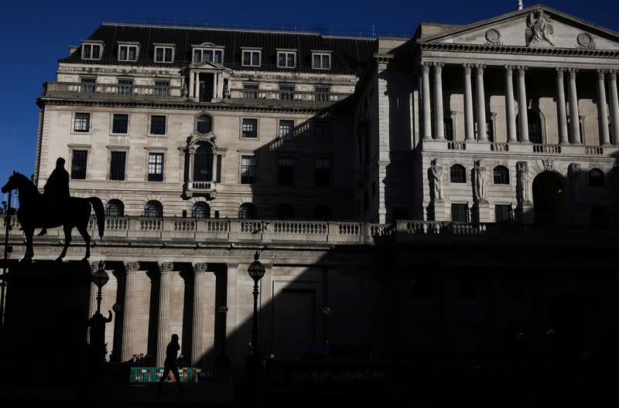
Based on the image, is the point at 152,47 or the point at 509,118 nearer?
the point at 509,118

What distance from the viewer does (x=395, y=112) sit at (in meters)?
60.0

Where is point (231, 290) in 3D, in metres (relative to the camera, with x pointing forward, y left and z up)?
(48.97, 5.01, -5.61)

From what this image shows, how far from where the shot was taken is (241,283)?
49344 millimetres

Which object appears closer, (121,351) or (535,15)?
(121,351)

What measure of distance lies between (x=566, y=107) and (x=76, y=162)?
41.5 meters

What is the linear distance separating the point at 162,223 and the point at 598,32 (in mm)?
37154

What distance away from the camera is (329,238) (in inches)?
1973

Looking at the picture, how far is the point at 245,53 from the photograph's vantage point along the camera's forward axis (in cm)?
7900

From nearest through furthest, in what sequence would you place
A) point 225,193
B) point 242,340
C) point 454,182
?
point 242,340, point 454,182, point 225,193

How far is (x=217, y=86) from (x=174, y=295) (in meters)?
26.4

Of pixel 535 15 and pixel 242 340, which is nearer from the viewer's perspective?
pixel 242 340

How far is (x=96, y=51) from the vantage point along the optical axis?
76875 millimetres

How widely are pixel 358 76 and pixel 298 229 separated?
31893mm

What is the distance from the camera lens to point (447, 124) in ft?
201

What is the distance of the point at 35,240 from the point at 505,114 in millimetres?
36968

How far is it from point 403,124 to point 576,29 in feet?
51.6

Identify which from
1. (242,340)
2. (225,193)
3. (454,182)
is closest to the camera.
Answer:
(242,340)

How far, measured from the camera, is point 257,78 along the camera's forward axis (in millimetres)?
77250

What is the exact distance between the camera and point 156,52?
254ft

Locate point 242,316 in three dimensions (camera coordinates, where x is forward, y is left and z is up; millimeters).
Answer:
(48625, 4284, -7205)

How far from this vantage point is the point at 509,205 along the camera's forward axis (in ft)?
186

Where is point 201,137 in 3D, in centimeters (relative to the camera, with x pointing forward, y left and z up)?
(6756, 960, 588)
